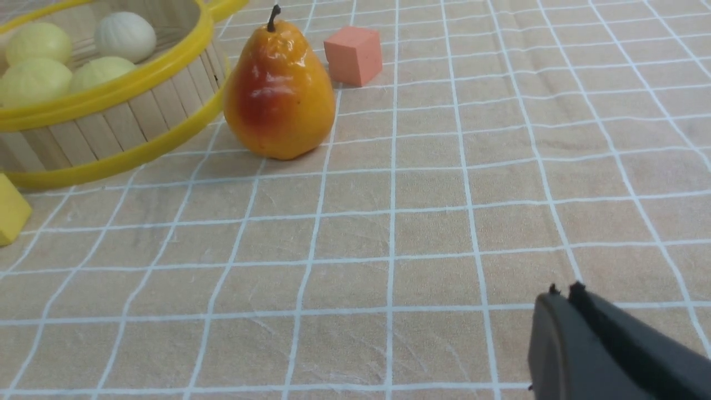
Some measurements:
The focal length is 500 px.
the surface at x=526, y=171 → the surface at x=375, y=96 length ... 15.1 cm.
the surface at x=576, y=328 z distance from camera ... 9.4 cm.
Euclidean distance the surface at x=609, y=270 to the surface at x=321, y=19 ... 41.4 cm.
